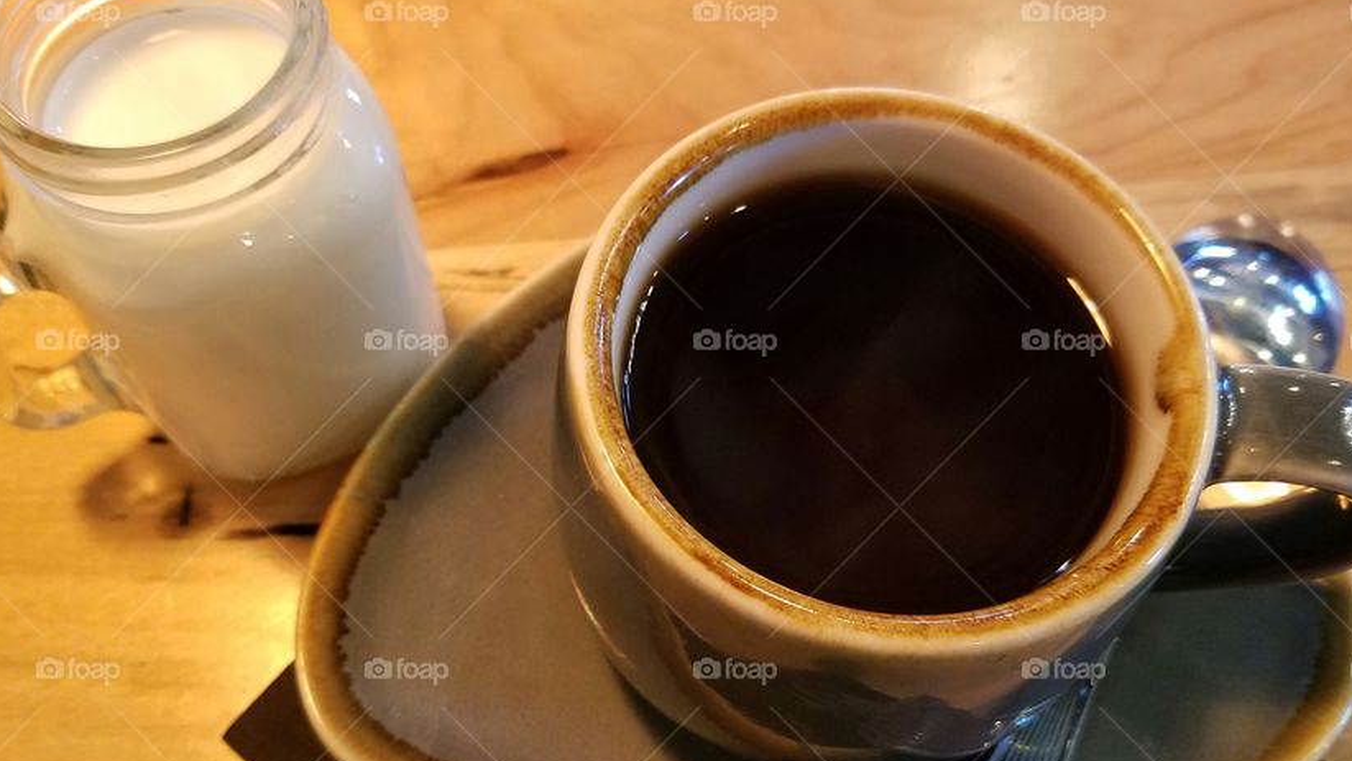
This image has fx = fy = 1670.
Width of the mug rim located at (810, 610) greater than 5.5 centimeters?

Yes

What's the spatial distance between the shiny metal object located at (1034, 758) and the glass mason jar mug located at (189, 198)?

14.8 centimeters

